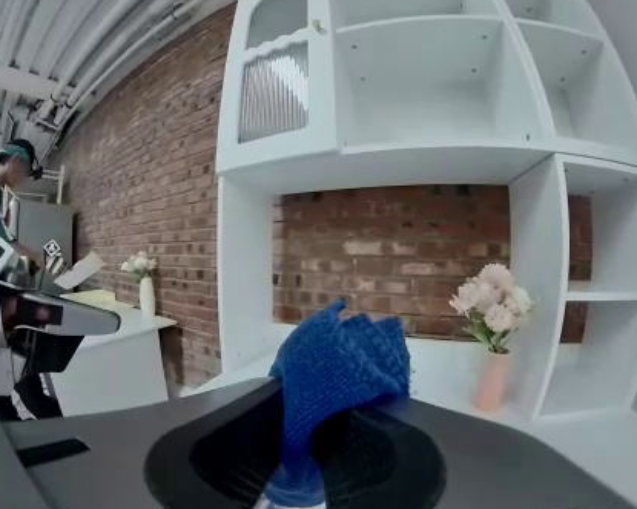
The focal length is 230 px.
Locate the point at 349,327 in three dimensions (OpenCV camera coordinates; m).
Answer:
(0.012, 0.029, 0.089)

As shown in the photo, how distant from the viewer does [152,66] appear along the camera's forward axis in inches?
45.40

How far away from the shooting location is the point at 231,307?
55.9 centimetres

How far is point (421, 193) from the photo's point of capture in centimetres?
66.8

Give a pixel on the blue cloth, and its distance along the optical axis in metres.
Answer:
(338, 364), 0.074 metres

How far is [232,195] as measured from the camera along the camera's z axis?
56.4 cm

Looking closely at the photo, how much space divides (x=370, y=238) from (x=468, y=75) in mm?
569

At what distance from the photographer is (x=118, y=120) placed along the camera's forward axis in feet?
4.170

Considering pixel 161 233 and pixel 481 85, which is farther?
pixel 161 233

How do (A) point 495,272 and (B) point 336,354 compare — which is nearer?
(B) point 336,354

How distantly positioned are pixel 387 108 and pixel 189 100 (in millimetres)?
1024

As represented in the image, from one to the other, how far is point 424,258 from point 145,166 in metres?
1.491

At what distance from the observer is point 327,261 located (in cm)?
76.7

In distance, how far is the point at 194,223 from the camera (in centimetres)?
96.6

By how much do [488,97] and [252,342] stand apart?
964 mm

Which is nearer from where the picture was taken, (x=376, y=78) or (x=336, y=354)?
(x=336, y=354)

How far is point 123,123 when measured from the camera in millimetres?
1240

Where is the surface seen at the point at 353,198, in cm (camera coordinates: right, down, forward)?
(11.4, -17.9, 73.6)

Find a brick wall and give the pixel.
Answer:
[399,241]
